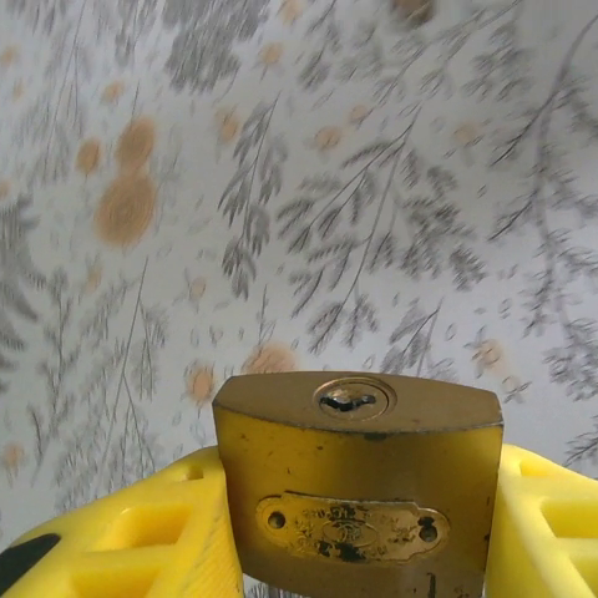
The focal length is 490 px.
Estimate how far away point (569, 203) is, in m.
0.190
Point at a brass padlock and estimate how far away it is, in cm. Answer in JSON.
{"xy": [361, 476], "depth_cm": 7.2}
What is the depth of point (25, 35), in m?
0.362
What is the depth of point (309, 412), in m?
0.075
